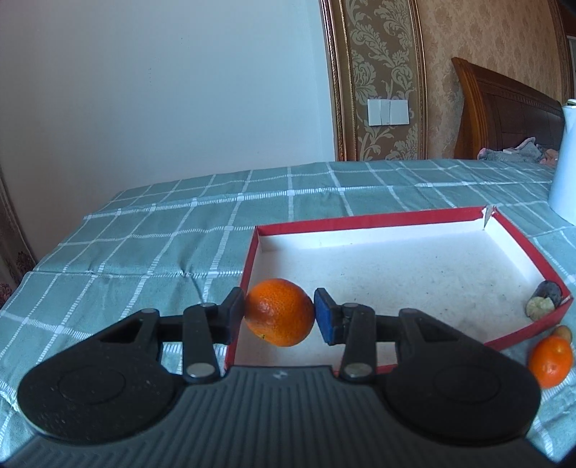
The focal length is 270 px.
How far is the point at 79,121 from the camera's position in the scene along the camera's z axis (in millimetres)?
633

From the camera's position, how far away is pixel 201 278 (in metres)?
0.288

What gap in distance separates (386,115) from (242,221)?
67.5 cm

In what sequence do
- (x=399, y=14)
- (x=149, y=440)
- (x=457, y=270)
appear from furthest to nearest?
(x=399, y=14) > (x=457, y=270) > (x=149, y=440)

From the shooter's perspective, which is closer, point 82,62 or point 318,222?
point 318,222

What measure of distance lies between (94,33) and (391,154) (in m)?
1.095

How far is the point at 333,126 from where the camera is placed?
77.0 cm

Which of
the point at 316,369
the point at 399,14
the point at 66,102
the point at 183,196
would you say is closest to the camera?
the point at 316,369

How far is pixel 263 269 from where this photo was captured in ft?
0.934

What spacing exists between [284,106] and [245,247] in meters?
0.579

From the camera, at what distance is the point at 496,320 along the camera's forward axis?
17.4cm

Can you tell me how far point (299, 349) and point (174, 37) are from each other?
0.845 m

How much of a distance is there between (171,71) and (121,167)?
34.0 centimetres

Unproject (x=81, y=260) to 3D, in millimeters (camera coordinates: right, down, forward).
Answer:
(-316, 52, 342)

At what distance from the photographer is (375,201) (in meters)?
0.417

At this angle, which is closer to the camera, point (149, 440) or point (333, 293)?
point (149, 440)

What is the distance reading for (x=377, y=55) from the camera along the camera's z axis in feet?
2.288

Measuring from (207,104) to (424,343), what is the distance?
807 mm

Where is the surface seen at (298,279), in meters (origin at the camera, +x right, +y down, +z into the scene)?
(0.019, 0.052, 0.266)

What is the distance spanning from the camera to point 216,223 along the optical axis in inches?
15.91

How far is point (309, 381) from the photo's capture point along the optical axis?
5.6cm

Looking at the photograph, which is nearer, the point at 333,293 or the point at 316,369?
the point at 316,369

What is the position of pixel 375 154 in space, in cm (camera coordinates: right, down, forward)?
(32.3, -24.8, 84.4)
